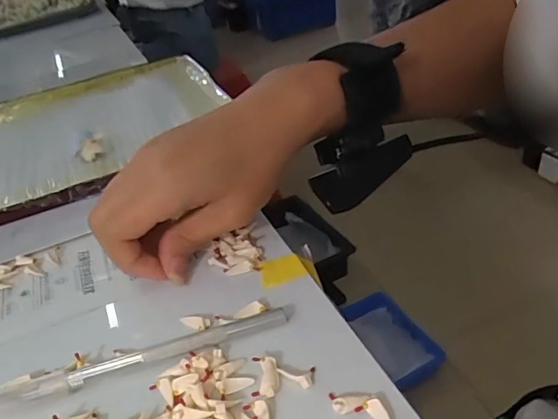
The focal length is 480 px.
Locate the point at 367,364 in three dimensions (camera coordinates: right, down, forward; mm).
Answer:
(38, 68, 206)

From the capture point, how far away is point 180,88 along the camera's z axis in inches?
20.31

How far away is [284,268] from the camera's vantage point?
0.858 ft

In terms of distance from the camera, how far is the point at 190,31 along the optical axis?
1279mm

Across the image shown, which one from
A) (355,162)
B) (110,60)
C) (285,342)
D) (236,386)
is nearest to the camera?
(236,386)

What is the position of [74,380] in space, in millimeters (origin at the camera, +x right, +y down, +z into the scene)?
(-92, 77, 208)

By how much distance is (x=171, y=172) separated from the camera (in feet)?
0.75

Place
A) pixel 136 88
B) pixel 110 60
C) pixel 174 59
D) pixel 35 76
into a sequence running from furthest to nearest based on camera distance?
pixel 35 76 → pixel 110 60 → pixel 174 59 → pixel 136 88

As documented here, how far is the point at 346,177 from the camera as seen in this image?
1.007 feet

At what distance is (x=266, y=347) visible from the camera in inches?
8.64

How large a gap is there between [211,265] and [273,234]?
4.3 centimetres

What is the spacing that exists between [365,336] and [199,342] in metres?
0.99

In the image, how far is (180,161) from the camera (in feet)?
0.76

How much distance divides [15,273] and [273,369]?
182 mm

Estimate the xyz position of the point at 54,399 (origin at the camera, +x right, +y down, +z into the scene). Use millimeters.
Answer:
(-101, 85, 206)

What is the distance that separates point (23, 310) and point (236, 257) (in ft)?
0.40

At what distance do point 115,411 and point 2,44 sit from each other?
2.744 ft

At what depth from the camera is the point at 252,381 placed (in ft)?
0.67

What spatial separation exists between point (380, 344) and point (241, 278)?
94.5 cm

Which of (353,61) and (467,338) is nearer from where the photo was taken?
(353,61)

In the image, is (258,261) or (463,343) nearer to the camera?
(258,261)

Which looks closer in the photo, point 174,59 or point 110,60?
point 174,59

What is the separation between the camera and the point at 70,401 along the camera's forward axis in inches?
8.16
